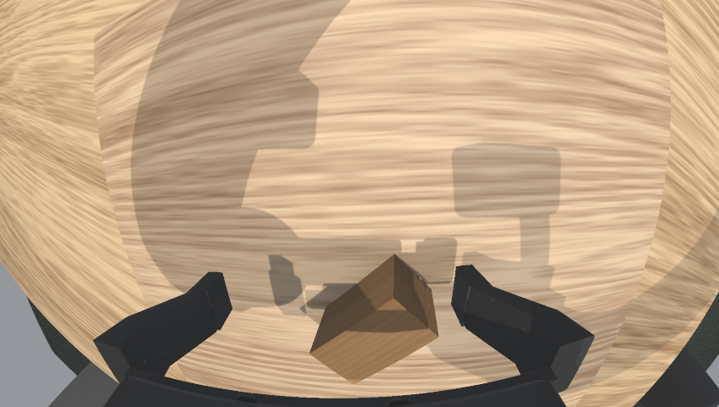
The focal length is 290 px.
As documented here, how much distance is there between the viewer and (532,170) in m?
0.120

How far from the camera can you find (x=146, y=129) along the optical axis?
0.136 metres

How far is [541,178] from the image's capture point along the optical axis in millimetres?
120

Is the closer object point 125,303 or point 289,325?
point 289,325

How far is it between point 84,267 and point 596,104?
40.6cm

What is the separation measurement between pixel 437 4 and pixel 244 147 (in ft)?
0.363

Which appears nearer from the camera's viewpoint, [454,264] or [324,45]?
[324,45]

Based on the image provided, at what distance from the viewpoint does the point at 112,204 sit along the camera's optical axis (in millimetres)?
157

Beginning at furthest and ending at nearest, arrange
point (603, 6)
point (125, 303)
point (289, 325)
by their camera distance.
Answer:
point (125, 303), point (289, 325), point (603, 6)

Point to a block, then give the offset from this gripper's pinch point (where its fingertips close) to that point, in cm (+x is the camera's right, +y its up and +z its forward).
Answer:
(376, 322), offset (1.6, -1.2, -0.2)

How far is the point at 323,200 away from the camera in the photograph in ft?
0.448

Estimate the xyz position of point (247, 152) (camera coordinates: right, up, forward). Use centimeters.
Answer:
(-5.4, 2.5, 13.4)

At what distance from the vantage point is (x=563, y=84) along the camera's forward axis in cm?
10.5

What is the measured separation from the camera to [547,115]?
111 mm

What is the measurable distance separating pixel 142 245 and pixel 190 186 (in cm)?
7.1

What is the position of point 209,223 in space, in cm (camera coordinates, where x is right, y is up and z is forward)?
(-8.3, -1.1, 14.9)

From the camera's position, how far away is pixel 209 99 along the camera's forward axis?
0.127m

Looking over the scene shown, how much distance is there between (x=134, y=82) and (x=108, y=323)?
0.252 m
